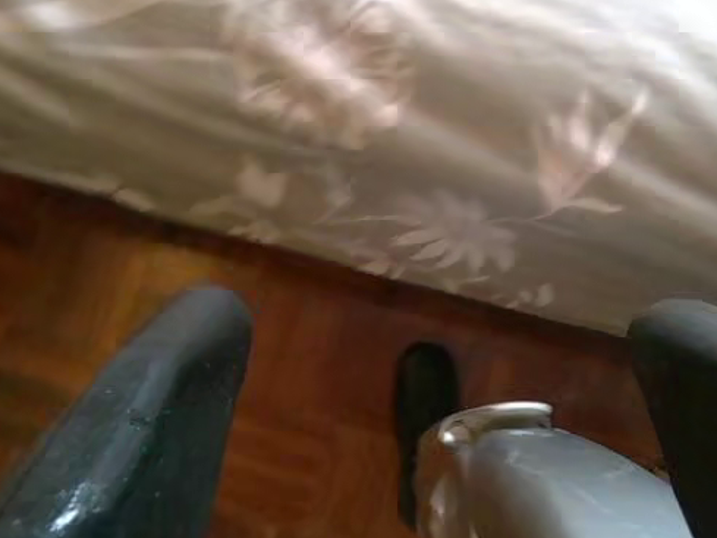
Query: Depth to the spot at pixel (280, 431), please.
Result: 27.2 in.
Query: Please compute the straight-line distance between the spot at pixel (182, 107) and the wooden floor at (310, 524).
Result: 20.9 in.
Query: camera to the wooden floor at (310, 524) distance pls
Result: 26.7 in.
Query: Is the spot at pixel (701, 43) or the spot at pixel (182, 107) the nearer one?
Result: The spot at pixel (701, 43).
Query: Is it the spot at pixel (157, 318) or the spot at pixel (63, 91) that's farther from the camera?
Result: The spot at pixel (63, 91).
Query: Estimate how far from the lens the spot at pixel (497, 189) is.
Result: 11.6 in.
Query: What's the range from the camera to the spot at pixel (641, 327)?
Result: 3.8 in.
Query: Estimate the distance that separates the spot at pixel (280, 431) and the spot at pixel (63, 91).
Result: 18.6 in.
